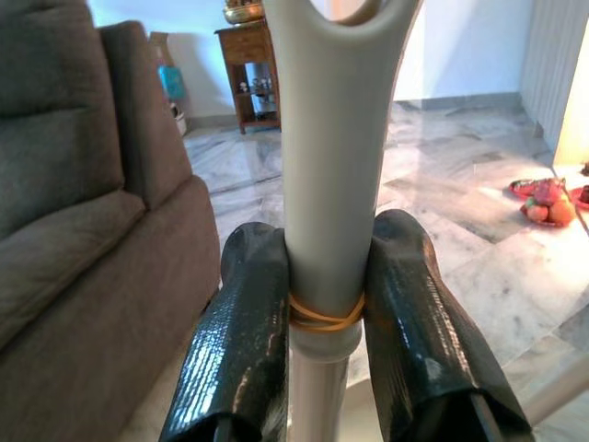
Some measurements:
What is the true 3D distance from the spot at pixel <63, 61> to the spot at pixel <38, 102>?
Around 9.9 cm, point to point.
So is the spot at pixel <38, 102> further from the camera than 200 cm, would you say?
no
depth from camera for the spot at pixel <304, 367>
That's 10.0 cm.
